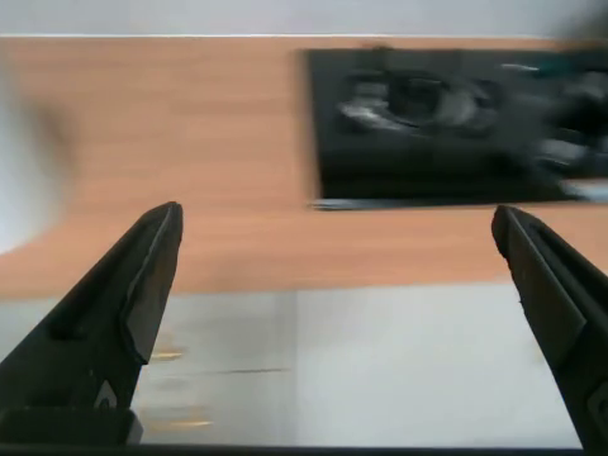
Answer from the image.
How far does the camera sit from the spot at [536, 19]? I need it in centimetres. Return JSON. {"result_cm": 88.0}
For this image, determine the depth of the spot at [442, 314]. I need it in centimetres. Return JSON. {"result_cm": 52.1}
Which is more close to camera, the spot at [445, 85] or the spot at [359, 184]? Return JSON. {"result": "spot at [359, 184]"}
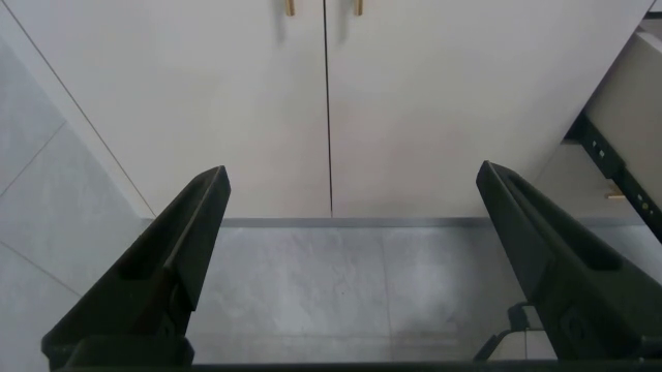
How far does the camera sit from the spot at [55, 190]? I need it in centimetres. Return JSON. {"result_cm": 55.6}
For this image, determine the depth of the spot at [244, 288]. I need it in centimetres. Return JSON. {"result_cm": 82.3}
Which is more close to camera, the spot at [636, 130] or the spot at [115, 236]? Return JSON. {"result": "spot at [636, 130]"}
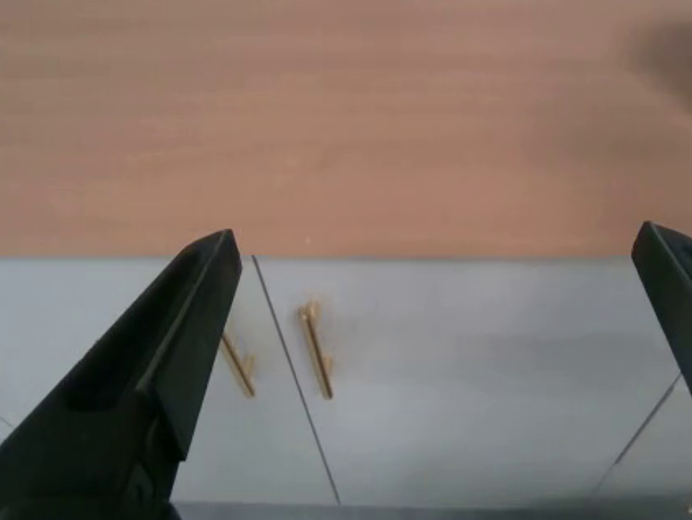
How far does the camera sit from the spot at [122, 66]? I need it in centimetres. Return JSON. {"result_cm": 58.9}
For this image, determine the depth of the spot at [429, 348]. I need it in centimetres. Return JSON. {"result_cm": 52.0}
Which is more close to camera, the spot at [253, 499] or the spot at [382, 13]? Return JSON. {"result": "spot at [382, 13]"}
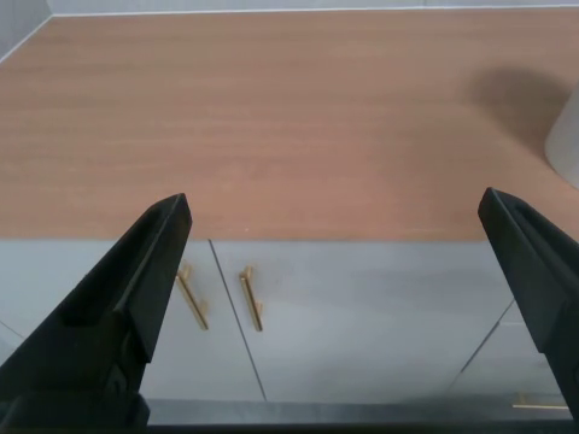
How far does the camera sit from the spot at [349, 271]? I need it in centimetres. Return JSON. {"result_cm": 48.9}
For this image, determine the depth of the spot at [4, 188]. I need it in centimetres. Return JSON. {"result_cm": 49.3}
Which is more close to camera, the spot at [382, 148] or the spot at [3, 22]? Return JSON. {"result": "spot at [382, 148]"}
